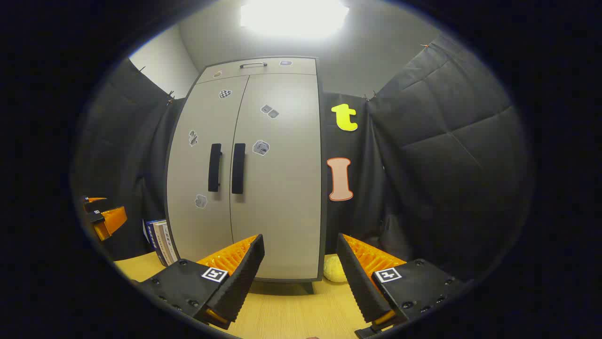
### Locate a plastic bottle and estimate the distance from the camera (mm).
Plastic bottle not visible

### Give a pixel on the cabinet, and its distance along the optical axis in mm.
282,212, 382 mm

